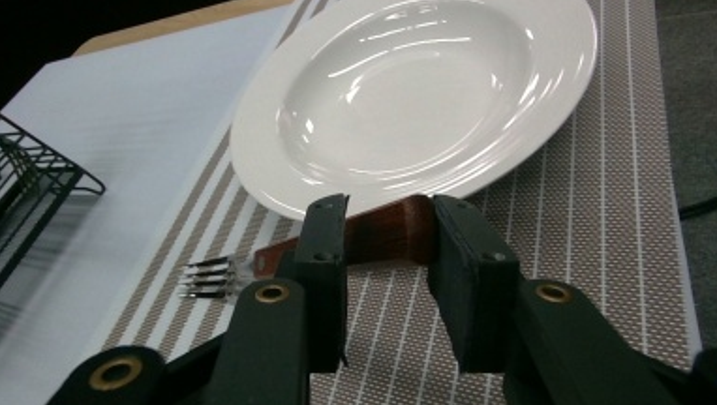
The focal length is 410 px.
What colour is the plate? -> The plate is white.
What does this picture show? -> It shows a robot-style gripper with a fork between its jaws, next to a plate on a table.
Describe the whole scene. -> A black gripper reaches over a table and holds the reddish-brown handle of a fork. Behind it, a shiny white plate rests on a striped placemat. Part of a black wire rack is visible at the left edge.
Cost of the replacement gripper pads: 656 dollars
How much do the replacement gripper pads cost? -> 656 dollars
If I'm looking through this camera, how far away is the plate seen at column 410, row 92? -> Estimated at 10.3 inches.
